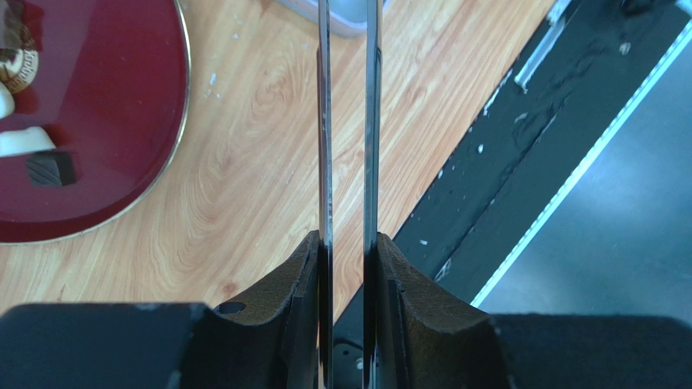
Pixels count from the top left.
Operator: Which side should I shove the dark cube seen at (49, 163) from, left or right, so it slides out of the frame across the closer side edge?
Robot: right
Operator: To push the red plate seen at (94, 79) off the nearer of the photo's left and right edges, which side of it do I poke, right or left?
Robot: right
